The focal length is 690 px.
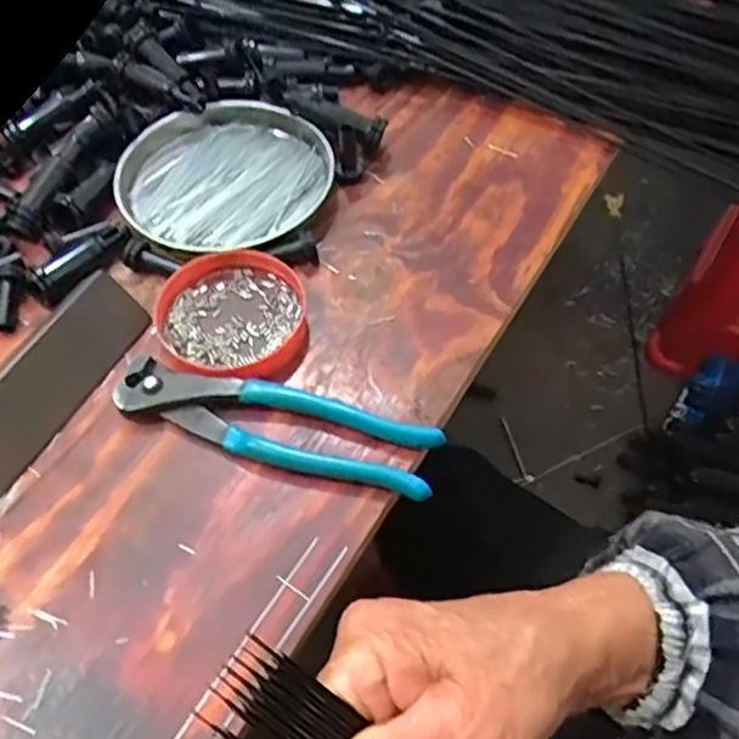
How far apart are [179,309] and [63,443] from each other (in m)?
0.10

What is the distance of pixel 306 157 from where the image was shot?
0.47 m

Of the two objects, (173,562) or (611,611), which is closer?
(611,611)

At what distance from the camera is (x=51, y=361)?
0.37m

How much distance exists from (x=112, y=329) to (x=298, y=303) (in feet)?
0.34

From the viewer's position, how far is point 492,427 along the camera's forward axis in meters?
1.26

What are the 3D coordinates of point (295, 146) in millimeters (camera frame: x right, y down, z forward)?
(-51, -153, 475)

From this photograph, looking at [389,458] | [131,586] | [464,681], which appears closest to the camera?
[464,681]

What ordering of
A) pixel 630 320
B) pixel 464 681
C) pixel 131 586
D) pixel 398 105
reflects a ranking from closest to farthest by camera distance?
pixel 464 681
pixel 131 586
pixel 398 105
pixel 630 320

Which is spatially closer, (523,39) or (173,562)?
(173,562)

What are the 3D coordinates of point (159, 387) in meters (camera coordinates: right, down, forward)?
(-0.107, 0.009, 0.351)

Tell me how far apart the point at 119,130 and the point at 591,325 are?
44.08 inches

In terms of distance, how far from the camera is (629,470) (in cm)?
120.4

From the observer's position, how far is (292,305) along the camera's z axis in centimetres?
39.2

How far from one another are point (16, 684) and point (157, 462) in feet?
0.36

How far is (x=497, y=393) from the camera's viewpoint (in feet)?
4.10

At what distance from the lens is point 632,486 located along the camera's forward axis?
3.829ft

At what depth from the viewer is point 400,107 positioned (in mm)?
513

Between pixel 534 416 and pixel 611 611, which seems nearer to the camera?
pixel 611 611

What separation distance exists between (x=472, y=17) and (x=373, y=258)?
0.26 meters

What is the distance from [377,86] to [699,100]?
0.23 m

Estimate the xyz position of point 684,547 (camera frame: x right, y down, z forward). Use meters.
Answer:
(0.125, 0.071, 0.274)

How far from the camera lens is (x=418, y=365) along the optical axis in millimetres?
373
